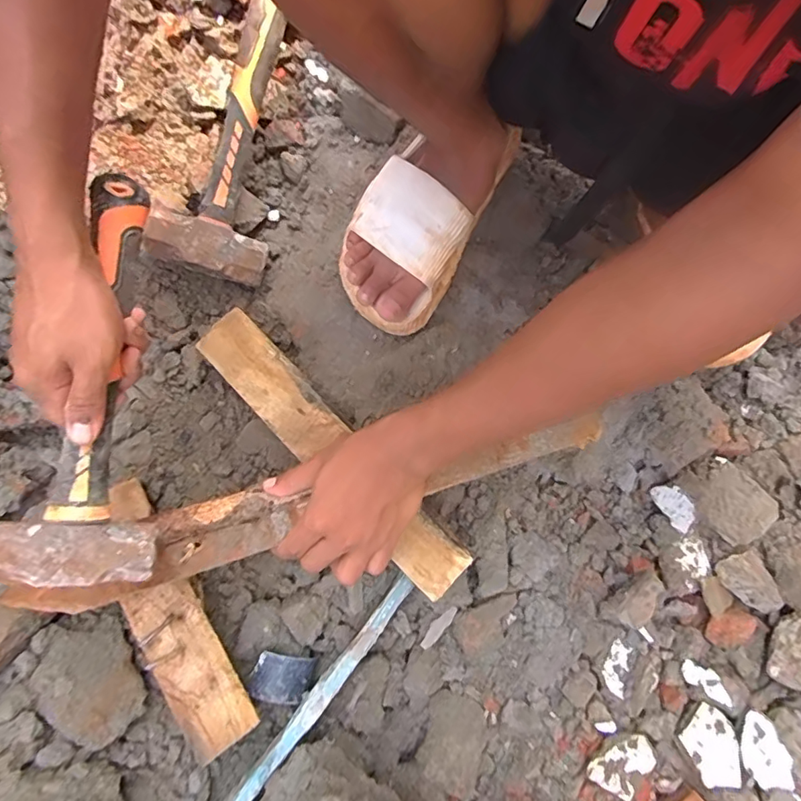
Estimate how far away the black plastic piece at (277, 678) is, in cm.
49.3
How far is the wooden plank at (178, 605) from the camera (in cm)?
47.2
